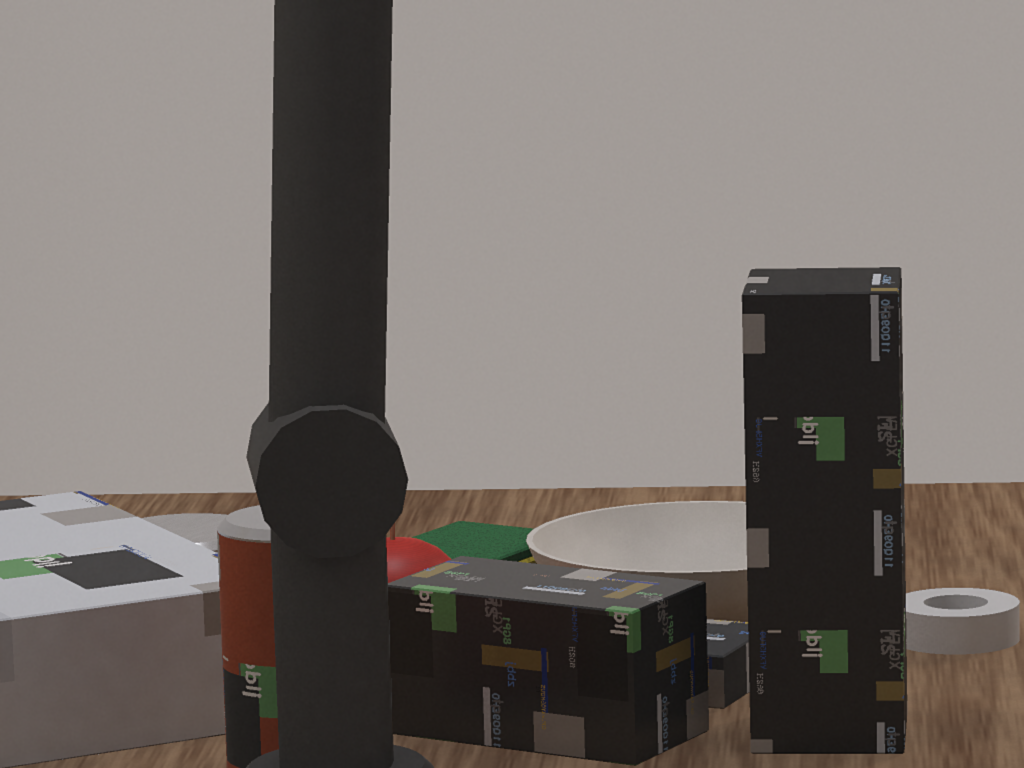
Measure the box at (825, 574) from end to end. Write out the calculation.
Physical size: about 21.8 cm
Edge pixels: (821, 268), (828, 753)
Size in pixels = sqrt((828 - 821)^2 + (753 - 268)^2) = 485 px
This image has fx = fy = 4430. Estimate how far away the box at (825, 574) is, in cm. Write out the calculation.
Distance = focal length * physical size / size in pixels = 4430 * 21.8 / 485 = 199.1 cm
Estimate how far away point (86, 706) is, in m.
2.016
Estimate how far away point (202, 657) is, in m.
2.039
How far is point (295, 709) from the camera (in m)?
1.838
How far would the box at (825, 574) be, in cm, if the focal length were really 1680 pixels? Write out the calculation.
Distance = focal length * physical size / size in pixels = 1680 * 21.8 / 485 = 75.5 cm
